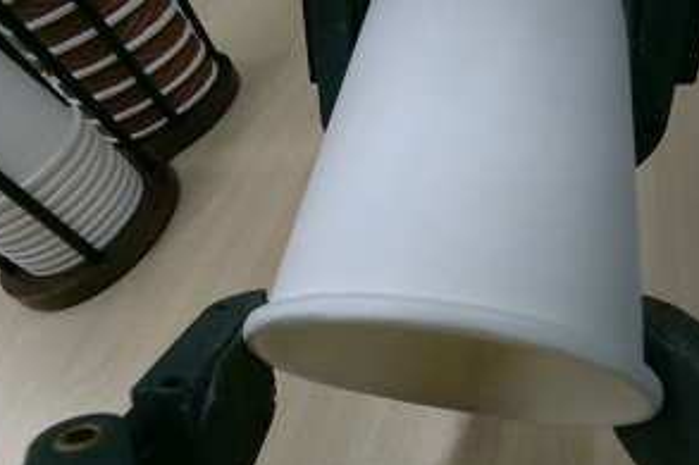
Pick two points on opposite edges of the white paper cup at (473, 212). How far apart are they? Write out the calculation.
Actual span ≈ 4.7 cm
Endpoints: (301, 212), (635, 212)
Span in pixels = 635 - 301 = 334 px
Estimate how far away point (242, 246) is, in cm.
23.6
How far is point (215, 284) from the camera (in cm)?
22.7
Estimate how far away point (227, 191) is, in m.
0.267
